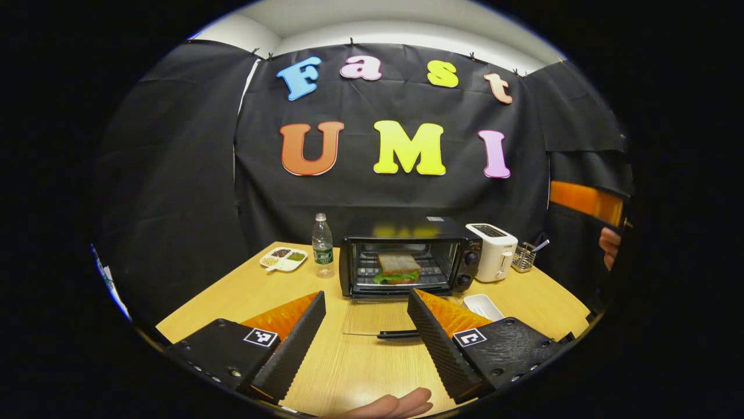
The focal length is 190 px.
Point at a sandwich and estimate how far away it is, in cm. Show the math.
Position in the image: (399, 266)
Endpoints: (380, 268), (421, 268)
Size in the image = 421 - 380 = 41 px
Actual size: about 10.4 cm
Depth = focal length * actual size / size in the image = 190 * 10.4 / 41 = 48.2 cm
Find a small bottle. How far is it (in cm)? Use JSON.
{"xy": [321, 231], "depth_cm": 51.4}
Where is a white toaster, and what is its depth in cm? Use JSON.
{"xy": [500, 242], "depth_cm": 42.5}
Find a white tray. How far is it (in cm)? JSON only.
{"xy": [285, 265], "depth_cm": 54.3}
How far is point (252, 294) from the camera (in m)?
0.373
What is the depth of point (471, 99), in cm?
67.9
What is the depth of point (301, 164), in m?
0.800
